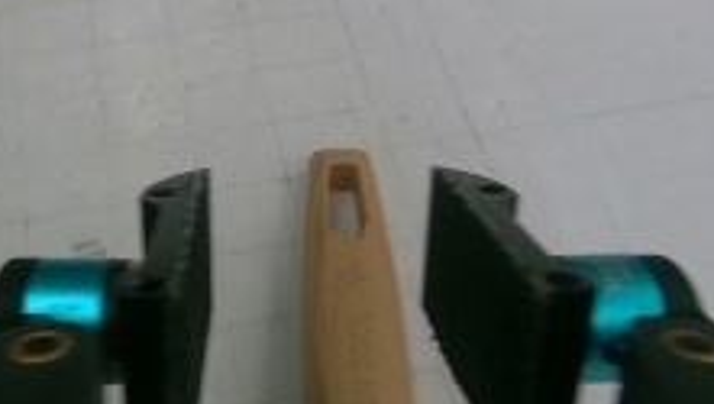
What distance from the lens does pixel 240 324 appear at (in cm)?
16.7

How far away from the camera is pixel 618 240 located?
195 mm

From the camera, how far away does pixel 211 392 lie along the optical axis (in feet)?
0.517

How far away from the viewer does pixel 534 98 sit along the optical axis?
21.7 centimetres

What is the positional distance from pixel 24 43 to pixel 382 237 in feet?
0.416

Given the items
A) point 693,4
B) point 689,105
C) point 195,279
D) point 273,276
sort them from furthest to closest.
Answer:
point 693,4
point 689,105
point 273,276
point 195,279

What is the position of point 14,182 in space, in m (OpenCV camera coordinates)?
(-0.092, -0.005, 0.178)

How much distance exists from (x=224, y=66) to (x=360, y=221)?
2.75 inches

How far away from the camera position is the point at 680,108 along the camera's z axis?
22.2cm

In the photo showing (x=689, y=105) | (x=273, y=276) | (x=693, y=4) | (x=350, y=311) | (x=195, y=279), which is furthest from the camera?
(x=693, y=4)

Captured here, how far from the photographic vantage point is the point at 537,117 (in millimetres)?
213

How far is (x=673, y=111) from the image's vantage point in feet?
0.726

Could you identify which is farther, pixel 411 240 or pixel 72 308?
pixel 411 240

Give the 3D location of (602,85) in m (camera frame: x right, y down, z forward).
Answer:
(0.072, -0.035, 0.223)

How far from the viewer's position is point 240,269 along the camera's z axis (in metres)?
0.175

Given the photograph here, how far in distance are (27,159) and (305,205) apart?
0.257 ft

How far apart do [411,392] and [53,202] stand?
0.103 meters

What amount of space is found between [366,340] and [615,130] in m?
0.108

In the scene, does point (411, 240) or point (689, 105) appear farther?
point (689, 105)

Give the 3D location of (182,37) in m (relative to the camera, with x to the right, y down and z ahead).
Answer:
(-0.054, -0.051, 0.213)

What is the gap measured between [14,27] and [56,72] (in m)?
0.024

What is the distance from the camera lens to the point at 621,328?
0.262ft
